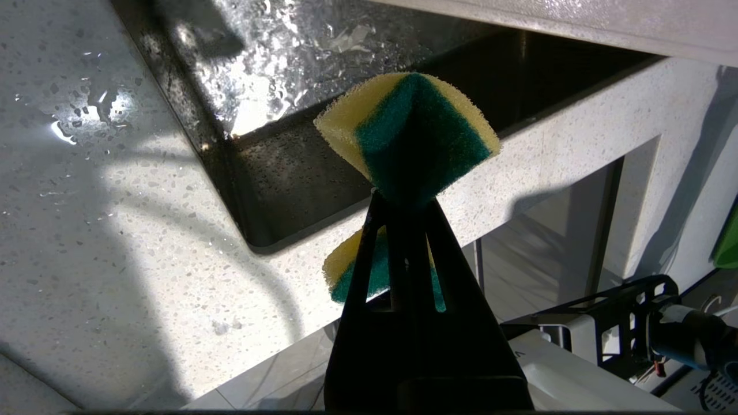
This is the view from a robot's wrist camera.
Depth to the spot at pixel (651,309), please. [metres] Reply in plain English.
The spot at pixel (651,309) appears at a camera distance of 0.580 m.

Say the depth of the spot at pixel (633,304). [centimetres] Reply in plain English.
The depth of the spot at pixel (633,304) is 58.9 cm.

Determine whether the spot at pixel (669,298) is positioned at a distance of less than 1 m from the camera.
Yes.

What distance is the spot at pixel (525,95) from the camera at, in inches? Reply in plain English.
In this image, the depth of the spot at pixel (525,95) is roughly 15.7 in.

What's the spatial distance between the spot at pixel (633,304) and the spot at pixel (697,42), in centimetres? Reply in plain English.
The actual distance between the spot at pixel (633,304) and the spot at pixel (697,42) is close to 46.3 cm.

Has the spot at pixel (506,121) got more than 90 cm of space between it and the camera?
No.

